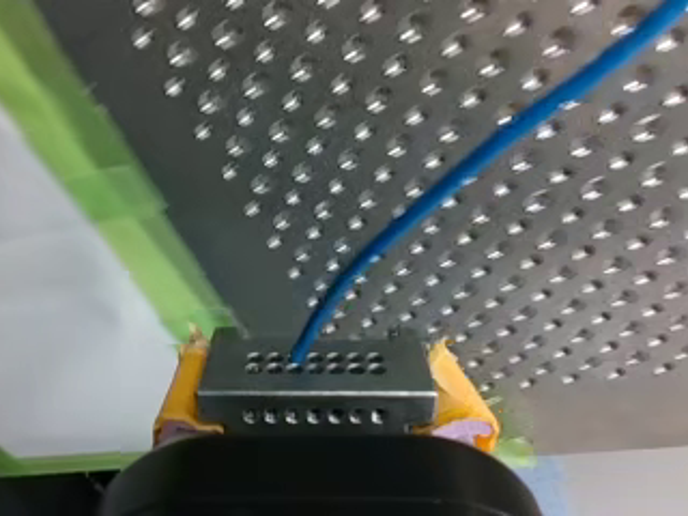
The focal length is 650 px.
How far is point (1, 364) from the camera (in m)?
0.428
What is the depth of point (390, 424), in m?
0.109
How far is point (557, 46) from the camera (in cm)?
20.5
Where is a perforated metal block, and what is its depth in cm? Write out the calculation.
Location: (319, 381)
Edge pixels: (201, 379), (435, 385)
Span in pixels = √((435 − 201)² + (385 − 379)²) = 234 px
Physical span ≈ 4.0 cm
Depth = focal length × physical span ÷ span in pixels = 650 × 4.0 ÷ 234 = 11.1 cm
